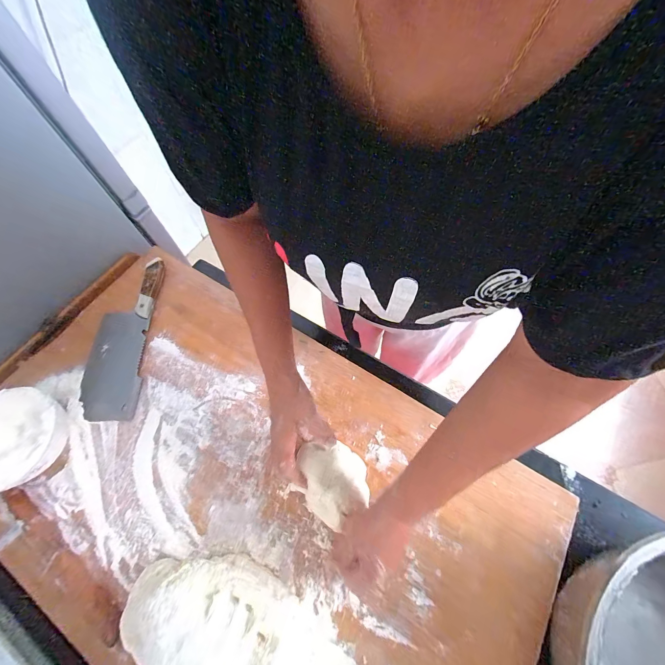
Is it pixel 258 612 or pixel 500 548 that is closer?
pixel 258 612

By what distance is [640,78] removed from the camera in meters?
0.184

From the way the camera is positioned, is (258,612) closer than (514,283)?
No

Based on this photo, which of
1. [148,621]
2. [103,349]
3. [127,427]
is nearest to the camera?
[148,621]

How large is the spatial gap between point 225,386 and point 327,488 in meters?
0.248

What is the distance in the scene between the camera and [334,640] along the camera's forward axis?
382mm

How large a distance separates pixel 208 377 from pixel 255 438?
0.446ft

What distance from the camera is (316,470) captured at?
387 millimetres

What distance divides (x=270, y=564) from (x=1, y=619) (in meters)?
0.336

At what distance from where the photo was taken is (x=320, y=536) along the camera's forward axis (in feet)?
1.395

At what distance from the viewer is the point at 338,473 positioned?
0.402 metres

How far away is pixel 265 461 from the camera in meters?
0.468

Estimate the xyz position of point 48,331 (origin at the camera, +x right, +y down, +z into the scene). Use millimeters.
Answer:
(-612, -2, 658)

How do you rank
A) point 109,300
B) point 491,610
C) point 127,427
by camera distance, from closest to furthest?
1. point 491,610
2. point 127,427
3. point 109,300

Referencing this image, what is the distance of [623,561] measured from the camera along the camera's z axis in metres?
0.319

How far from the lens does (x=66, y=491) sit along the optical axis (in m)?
0.466

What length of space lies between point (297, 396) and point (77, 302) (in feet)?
2.010

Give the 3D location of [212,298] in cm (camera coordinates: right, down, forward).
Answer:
(-23.3, -6.6, 59.4)

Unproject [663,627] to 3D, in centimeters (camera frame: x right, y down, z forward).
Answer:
(43.5, 38.7, 40.2)

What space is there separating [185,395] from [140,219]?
0.463 m

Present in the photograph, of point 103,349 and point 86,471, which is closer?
point 86,471

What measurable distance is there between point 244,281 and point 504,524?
0.489 meters

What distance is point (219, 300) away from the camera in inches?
23.16
